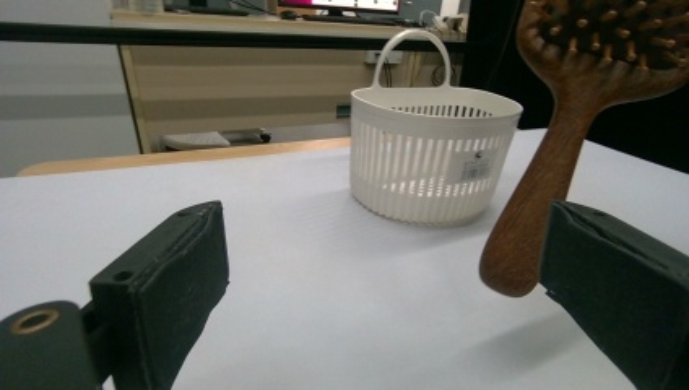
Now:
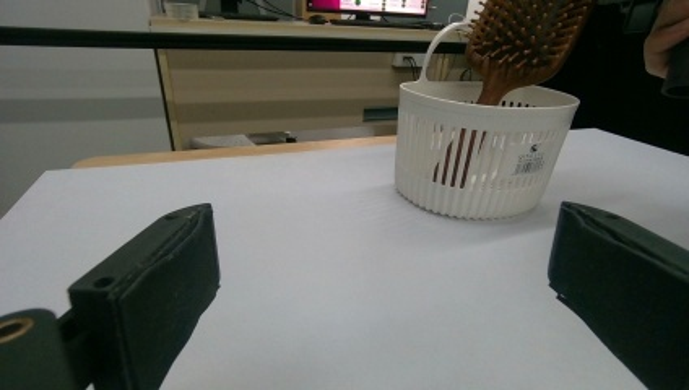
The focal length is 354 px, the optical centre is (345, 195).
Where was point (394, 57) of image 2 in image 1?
[366, 54]
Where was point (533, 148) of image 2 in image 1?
[478, 155]
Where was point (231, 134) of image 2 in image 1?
[203, 131]
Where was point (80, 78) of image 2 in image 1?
[37, 74]
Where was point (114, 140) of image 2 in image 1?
[77, 139]
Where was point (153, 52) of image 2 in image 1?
[116, 48]
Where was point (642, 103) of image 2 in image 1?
hidden
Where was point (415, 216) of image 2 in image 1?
[368, 222]
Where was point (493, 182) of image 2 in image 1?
[441, 189]
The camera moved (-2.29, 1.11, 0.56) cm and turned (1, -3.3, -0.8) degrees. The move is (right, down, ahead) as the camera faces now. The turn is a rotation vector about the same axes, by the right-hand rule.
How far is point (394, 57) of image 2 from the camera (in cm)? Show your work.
Same point in image 1: (366, 54)
Lens distortion: small
Without the rotation = (366, 54) rotated by (-1, 3.3, 0.8) degrees = (388, 61)
Parallax in x = 388 - 394 = -6 px, too small to triangulate
Depth: about 152.6 cm
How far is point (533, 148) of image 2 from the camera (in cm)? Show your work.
Same point in image 1: (478, 155)
Lens distortion: small
Without the rotation = (478, 155) rotated by (-1, 3.3, 0.8) degrees = (502, 162)
Parallax in x = 502 - 533 = -31 px
Pixels from centre = 502 - 345 = 157 px
Depth = (focal length * move right - pixels from centre * move ahead) / parallax = (354 * (-2.29) - 157 * 0.56) / (-31) = (-810.66 - 87.92) / (-31) = -898.58 / (-31) = 29.0 cm
